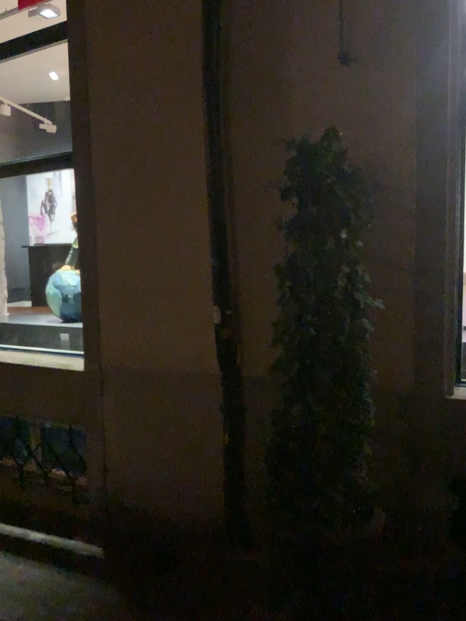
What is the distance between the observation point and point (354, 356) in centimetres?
221

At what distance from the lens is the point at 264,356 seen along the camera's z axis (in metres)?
2.86

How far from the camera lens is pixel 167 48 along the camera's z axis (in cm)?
292

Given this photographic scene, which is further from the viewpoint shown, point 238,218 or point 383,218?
point 238,218

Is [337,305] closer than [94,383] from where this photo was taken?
Yes

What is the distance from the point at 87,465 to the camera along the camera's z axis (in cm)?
344

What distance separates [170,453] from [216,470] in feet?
1.02

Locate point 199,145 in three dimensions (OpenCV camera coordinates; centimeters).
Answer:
(-18, -88, 289)

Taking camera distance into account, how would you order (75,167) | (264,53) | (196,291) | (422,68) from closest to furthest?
1. (422,68)
2. (264,53)
3. (196,291)
4. (75,167)

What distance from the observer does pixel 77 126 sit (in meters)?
3.20

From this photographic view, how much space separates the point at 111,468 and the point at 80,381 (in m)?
0.60

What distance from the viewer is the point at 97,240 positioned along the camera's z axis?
3.23 metres

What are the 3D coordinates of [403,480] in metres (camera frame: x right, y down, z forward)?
(0.86, 0.89, 2.63)

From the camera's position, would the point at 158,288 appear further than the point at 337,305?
Yes

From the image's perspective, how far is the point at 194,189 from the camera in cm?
293

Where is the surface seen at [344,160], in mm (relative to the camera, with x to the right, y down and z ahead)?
(540, -688, 2500)

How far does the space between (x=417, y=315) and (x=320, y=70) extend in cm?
131

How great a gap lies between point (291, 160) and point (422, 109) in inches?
27.8

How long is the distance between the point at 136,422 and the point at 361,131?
2.11 meters

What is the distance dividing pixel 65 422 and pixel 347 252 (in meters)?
2.34

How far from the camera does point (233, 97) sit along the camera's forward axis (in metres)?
2.79

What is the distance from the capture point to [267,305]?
281 cm

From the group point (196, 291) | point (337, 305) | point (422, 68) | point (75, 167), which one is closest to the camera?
point (337, 305)
